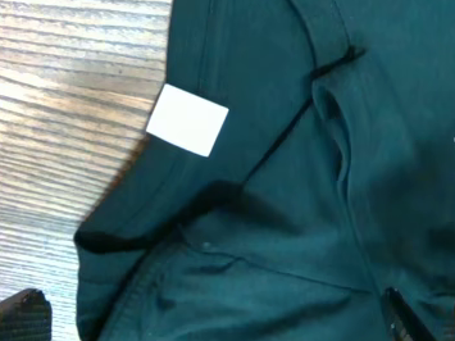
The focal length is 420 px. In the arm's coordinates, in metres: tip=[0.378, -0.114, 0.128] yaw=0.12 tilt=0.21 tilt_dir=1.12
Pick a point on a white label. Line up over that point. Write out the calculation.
White label: pixel (187, 118)
Where the gripper would land: (220, 159)
Gap right in the image ≈ -0.016 m
Gap up in the image ≈ 0.023 m
Image right, in the arm's axes = (cos(yaw), sin(yaw)) = (cos(0.12), sin(0.12)) = (0.993, 0.120)
Image up, in the arm's axes = (-sin(yaw), cos(yaw)) = (-0.120, 0.993)
Move = gap right · image right + gap up · image up = -0.016 · (0.993, 0.120) + 0.023 · (-0.120, 0.993) = (-0.019, 0.021) m
Target = tip + move = (0.378, -0.114) + (-0.019, 0.021) = (0.359, -0.093) m
Distance to move = √((-0.019)² + 0.021²) = 0.028 m
Lined up to begin with (within 0.02 m)? 0.028 ≥ 0.02, so no
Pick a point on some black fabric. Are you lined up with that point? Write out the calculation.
Black fabric: pixel (449, 145)
Where the gripper would land: (220, 159)
Gap right in the image ≈ 0.130 m
Gap up in the image ≈ 0.007 m
Image right, in the arm's axes = (cos(yaw), sin(yaw)) = (cos(0.12), sin(0.12)) = (0.993, 0.120)
Image up, in the arm's axes = (-sin(yaw), cos(yaw)) = (-0.120, 0.993)
Move = gap right · image right + gap up · image up = 0.130 · (0.993, 0.120) + 0.007 · (-0.120, 0.993) = (0.128, 0.023) m
Target = tip + move = (0.378, -0.114) + (0.128, 0.023) = (0.506, -0.091) m
Distance to move = √(0.128² + 0.023²) = 0.130 m
Lined up (within 0.02 m)? 0.130 ≥ 0.02, so no
